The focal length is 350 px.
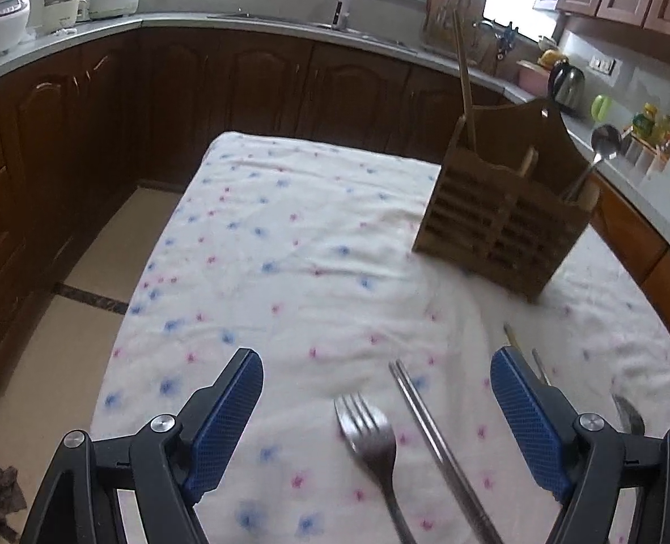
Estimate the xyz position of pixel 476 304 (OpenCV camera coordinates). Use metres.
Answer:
(0.138, 0.033, 0.329)

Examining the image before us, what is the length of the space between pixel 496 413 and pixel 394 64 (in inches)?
47.27

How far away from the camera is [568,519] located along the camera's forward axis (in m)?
0.04

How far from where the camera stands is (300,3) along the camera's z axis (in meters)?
1.37

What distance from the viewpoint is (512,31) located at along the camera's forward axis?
51.32 inches

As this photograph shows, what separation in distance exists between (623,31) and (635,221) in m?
1.02

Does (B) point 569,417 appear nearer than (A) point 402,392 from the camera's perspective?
Yes

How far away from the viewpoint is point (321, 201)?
0.41 metres

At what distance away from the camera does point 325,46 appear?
1060 millimetres

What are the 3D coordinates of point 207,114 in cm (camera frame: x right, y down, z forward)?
(-52.7, -61.8, 126.4)

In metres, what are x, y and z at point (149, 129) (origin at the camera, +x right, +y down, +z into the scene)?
(-0.818, -0.598, 1.302)

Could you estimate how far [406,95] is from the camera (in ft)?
3.84

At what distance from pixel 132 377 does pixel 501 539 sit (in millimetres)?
268

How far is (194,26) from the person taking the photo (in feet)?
3.31

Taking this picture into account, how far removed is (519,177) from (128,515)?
385 mm

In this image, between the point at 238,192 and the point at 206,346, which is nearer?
the point at 206,346

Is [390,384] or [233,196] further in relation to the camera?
[233,196]

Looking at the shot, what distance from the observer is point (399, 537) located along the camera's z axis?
164 millimetres

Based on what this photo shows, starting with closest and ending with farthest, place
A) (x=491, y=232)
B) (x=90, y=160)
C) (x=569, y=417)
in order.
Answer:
(x=569, y=417) < (x=491, y=232) < (x=90, y=160)

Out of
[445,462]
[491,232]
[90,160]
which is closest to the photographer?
[445,462]

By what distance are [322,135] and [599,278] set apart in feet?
3.69

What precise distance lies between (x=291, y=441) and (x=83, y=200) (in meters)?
1.32

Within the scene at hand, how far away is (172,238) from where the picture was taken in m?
0.32
